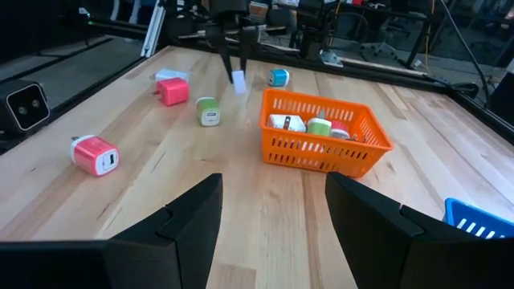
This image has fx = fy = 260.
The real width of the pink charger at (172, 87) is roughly 4 centimeters.
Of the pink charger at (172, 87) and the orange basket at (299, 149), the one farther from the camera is the pink charger.
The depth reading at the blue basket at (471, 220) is 23 centimeters.
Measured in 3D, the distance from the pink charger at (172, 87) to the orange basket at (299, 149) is 22 centimeters.
